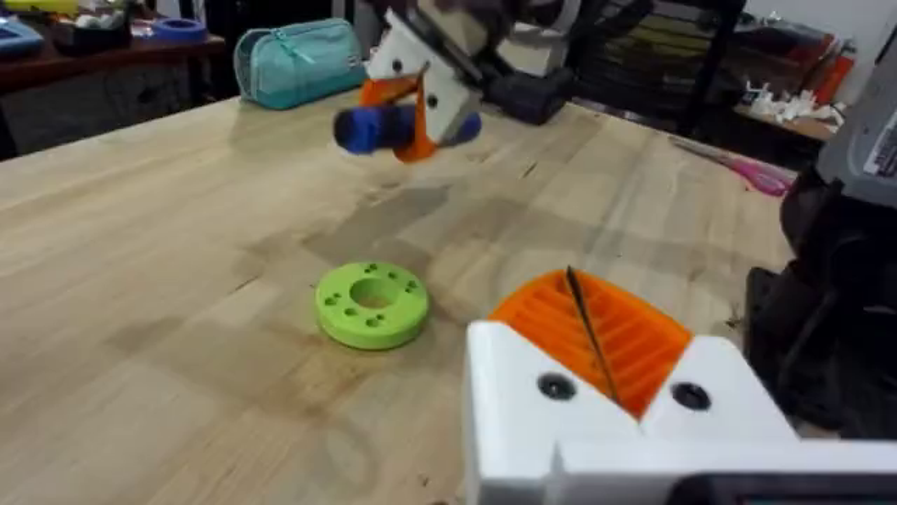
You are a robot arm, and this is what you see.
Q1. Please check if the lime-green disc's width goes beyond 0.2 m.
A1. no

